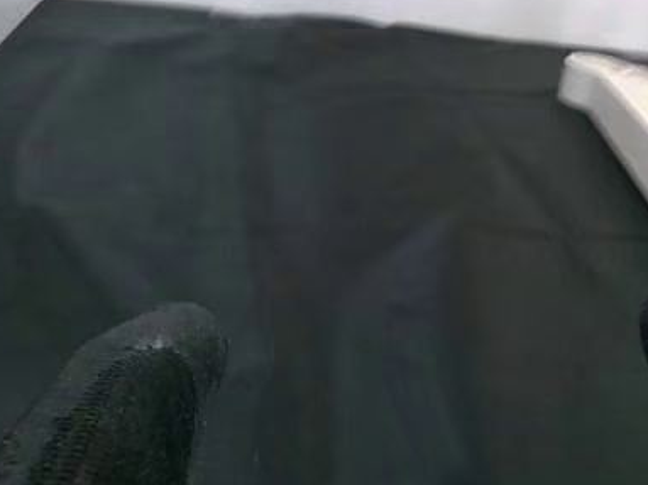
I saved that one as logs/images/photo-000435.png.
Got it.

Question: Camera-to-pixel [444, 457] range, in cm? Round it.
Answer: 25 centimeters.

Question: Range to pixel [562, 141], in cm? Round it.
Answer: 49 centimeters.

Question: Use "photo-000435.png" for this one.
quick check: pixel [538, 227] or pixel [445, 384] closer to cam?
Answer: Pixel [445, 384].

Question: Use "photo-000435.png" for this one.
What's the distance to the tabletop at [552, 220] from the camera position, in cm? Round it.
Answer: 39 centimeters.

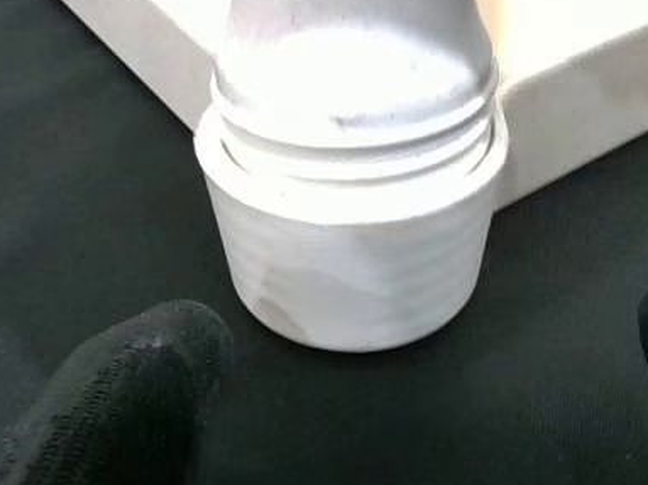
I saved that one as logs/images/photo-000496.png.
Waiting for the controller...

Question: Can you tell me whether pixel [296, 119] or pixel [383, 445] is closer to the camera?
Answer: Pixel [296, 119].

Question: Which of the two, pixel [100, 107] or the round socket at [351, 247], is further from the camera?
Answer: Pixel [100, 107].

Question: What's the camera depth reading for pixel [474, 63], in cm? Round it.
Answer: 11 centimeters.

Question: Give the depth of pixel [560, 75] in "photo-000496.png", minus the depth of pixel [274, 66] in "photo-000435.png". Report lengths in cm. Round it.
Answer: -41 centimeters.

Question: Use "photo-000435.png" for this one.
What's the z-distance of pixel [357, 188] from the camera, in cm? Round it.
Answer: 41 centimeters.

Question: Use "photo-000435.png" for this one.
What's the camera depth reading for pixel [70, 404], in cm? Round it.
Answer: 7 centimeters.

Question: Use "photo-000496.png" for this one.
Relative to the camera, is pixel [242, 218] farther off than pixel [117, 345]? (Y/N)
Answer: Y.

